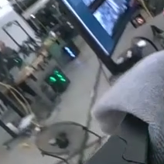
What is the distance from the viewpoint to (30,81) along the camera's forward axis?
523.6 centimetres

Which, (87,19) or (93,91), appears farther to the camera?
(93,91)

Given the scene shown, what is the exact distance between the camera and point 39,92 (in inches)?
206.84

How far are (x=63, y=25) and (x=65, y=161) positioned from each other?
3660 mm

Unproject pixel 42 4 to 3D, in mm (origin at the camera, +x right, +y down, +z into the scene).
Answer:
(-873, -1730, 5721)

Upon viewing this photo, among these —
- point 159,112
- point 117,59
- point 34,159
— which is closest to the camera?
point 159,112

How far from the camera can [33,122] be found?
4.929 meters

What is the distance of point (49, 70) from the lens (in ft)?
18.657

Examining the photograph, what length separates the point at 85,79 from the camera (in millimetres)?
5221

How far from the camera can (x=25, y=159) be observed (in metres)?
3.983

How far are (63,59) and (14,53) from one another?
1.141m

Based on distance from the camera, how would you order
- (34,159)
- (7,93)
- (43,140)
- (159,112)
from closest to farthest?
(159,112), (43,140), (34,159), (7,93)

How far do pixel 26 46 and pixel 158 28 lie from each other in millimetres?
4784

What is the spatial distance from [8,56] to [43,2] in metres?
1.435

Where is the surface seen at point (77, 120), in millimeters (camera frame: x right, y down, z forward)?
(-60, 577, 3908)

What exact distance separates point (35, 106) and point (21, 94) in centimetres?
37.0

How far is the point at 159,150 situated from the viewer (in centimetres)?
7.4

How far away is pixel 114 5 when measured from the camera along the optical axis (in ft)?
4.184

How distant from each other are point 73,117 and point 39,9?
9.418 ft

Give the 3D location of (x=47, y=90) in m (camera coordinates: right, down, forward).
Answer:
(-0.695, 0.162, 5.460)

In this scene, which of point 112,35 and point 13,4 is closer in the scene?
point 112,35

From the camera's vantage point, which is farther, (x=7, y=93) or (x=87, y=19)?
(x=7, y=93)

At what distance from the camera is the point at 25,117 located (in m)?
5.192
